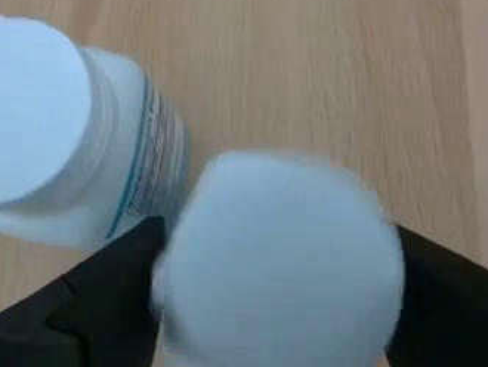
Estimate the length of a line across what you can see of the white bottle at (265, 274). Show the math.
Real size ≈ 3.9 cm
Opposite edges: (168, 245), (398, 314)
Size in the image = √((398 - 168)² + (314 - 245)²) = 240 px
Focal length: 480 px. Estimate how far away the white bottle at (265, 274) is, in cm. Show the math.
Distance = focal length × real size / size in the image = 480 × 3.9 / 240 = 7.8 cm
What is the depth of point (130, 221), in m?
0.118
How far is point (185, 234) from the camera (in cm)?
8.1
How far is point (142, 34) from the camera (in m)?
0.187
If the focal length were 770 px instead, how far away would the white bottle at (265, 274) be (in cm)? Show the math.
Distance = focal length × real size / size in the image = 770 × 3.9 / 240 = 12.5 cm
